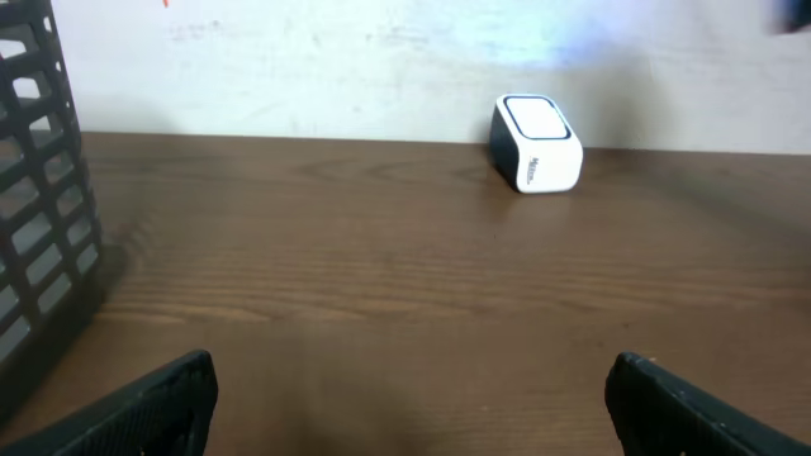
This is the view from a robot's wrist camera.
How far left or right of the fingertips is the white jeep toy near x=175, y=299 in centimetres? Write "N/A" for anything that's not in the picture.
N/A
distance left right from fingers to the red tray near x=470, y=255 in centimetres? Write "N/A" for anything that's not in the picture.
N/A
